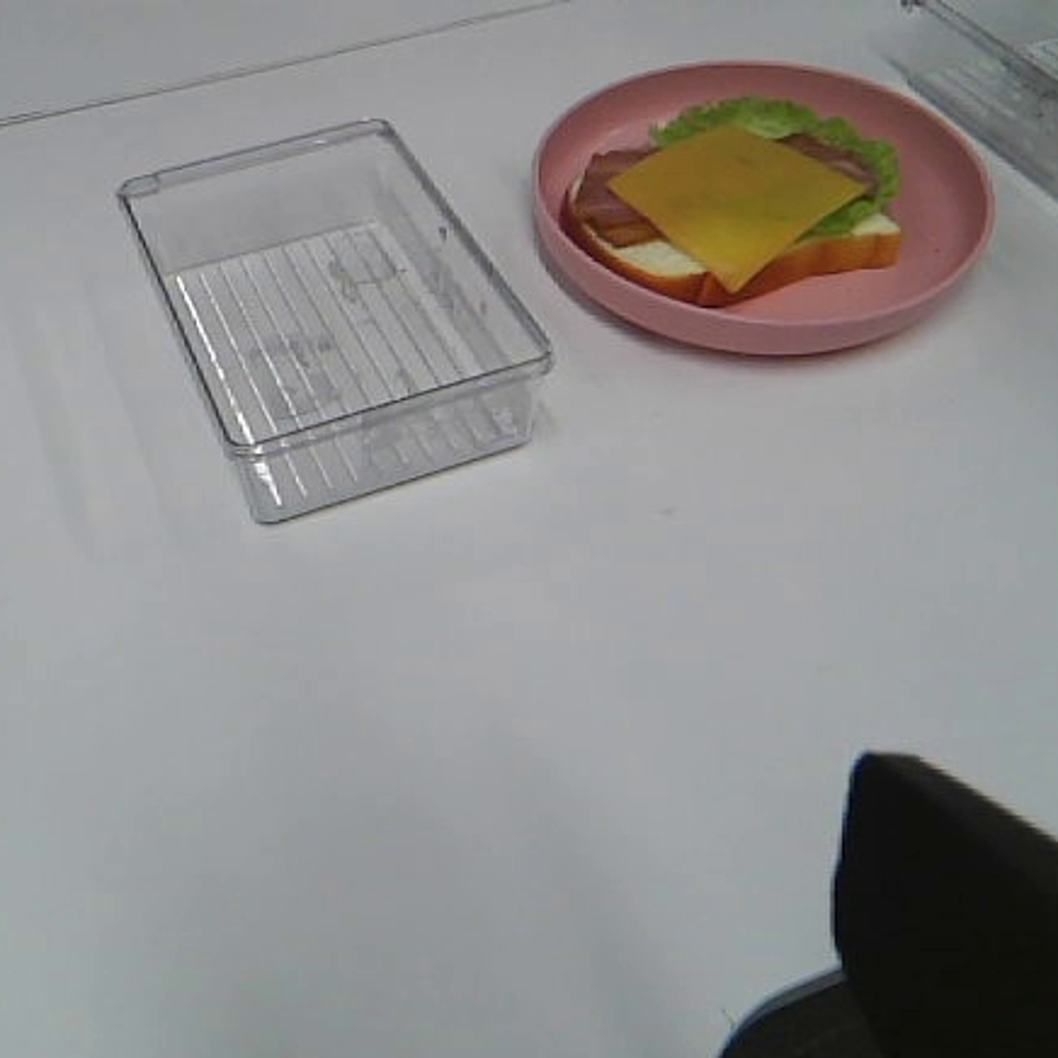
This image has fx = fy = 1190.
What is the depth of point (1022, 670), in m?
0.421
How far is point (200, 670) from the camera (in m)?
0.432
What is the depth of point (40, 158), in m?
0.654
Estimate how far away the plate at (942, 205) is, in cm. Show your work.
Real size ≈ 20.6 cm
Edge pixels: (535, 207), (993, 207)
Apparent size = 993 − 535 = 458 px
Distance = focal length × real size ÷ apparent size = 1190 × 20.6 ÷ 458 = 53.5 cm
